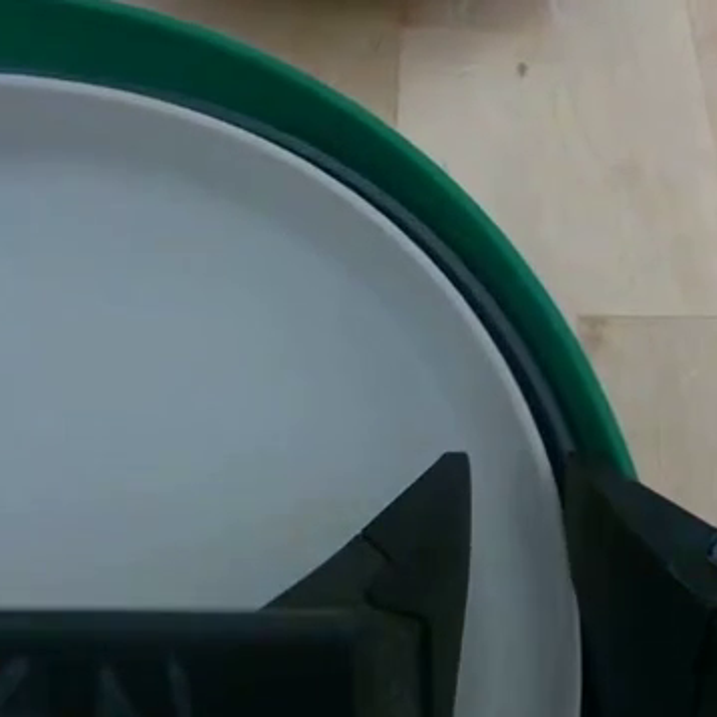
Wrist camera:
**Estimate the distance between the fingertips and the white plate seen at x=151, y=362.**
0.077 m

